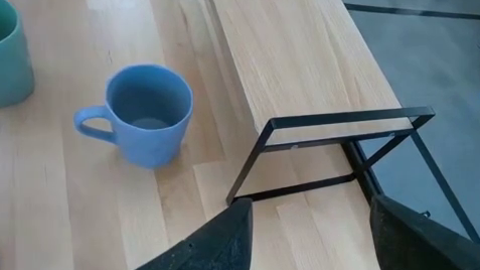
Which way, left or right, should a helper shove the mug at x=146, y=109, as seen by the camera, so the gap between it and the gripper grows?
=> left
Would the centre of the photo get closer to the handle if the handle were nudged slightly leftward?
=> no
If the mug must leave the photo by the nearest side, which way does it travel, left or right?
=> left
